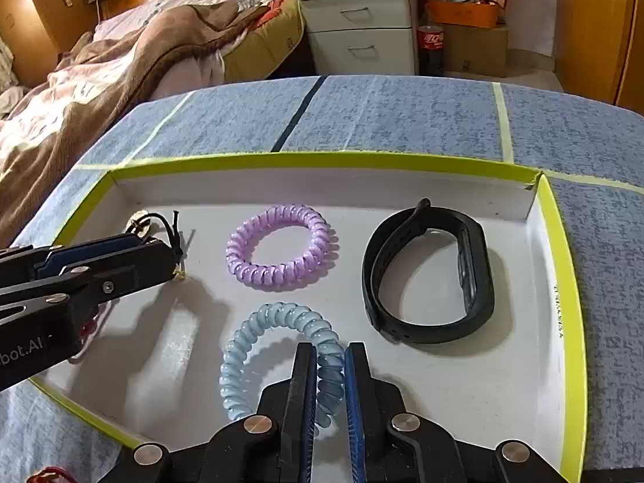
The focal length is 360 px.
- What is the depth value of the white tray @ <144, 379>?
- Its depth is about 15 cm.
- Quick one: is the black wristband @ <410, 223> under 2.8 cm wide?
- nope
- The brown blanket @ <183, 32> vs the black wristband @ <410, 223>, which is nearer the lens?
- I'd say the black wristband.
